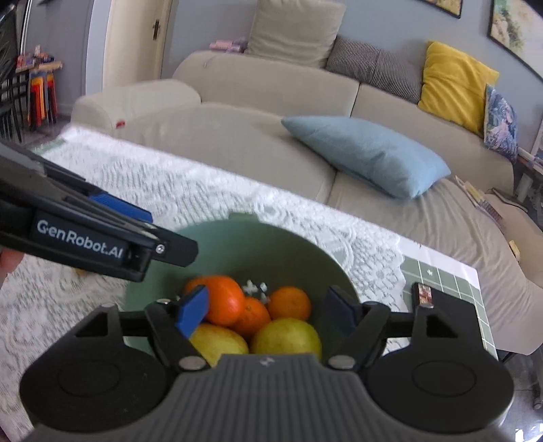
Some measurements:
does pixel (251, 63) exceed 2 m in distance from the camera
=> No
I'd like to know the distance between pixel (239, 51) and pixel (346, 54). Measure in metres.
=> ~0.572 m
What's the camera depth reading for pixel (204, 27)? Measure in metres.
=> ~1.171 m
Determine whether pixel (127, 184) is positioned farther from the camera than pixel (346, 54).
=> No
Does the camera see pixel (239, 51) at a greater distance than pixel (378, 64)?
=> Yes
